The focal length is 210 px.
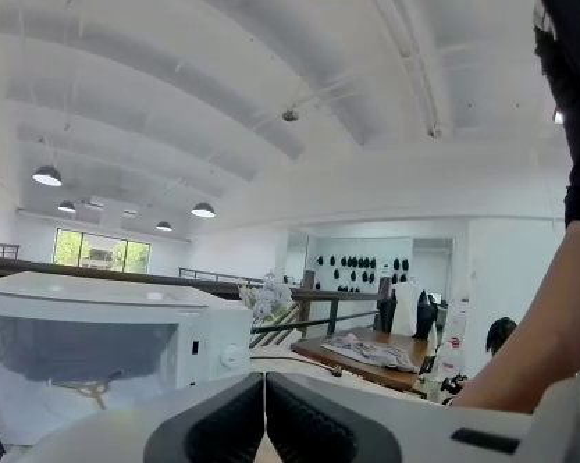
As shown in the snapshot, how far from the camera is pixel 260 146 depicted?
4001mm

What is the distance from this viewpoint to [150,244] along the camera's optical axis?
188.97 inches

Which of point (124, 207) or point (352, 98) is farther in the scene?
point (124, 207)

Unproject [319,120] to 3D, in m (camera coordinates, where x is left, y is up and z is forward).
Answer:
(-0.472, 1.743, 3.233)

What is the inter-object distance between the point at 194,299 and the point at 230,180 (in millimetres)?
5009

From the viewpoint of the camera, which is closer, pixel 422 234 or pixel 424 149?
pixel 424 149

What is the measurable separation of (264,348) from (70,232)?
5.917 meters

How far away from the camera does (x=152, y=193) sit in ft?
15.931

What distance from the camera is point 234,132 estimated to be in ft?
11.861

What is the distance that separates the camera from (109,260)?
164.41 inches

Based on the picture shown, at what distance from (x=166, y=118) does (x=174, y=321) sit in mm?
3953

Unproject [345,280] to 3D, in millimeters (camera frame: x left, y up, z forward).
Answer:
(-1354, -1137, 4936)

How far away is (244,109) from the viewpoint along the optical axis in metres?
3.163

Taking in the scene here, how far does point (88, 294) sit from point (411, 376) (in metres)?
1.107

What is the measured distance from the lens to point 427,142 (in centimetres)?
296.2

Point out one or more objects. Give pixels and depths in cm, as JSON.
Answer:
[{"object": "open microwave", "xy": [96, 346], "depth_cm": 30.3}]

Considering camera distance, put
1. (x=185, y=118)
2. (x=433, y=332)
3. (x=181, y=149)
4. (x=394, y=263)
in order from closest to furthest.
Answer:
(x=433, y=332) < (x=185, y=118) < (x=181, y=149) < (x=394, y=263)

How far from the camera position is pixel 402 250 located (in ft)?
14.147
